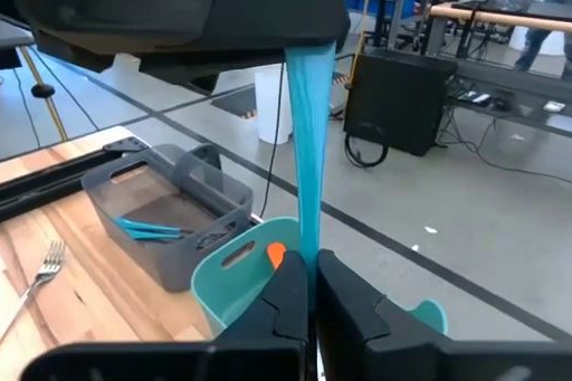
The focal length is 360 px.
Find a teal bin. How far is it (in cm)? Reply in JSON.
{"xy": [232, 274], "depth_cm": 38.3}
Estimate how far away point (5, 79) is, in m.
3.444
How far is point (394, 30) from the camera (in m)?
3.108
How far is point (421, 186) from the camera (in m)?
2.120
